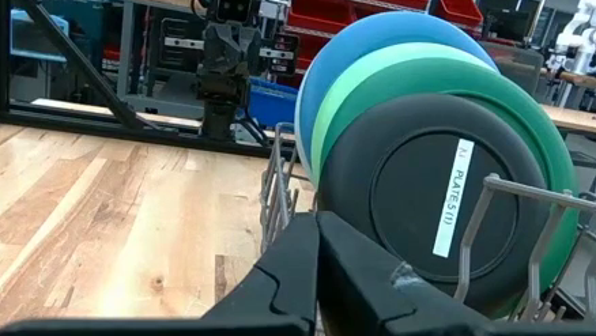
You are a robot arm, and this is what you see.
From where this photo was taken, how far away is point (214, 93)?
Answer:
~72.8 cm.
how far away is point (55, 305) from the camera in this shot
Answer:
~33.9 cm.
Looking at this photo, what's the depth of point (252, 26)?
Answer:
~59.2 cm.
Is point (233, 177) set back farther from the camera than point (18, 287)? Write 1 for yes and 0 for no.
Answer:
1
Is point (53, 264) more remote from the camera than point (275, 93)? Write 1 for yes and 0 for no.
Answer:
0
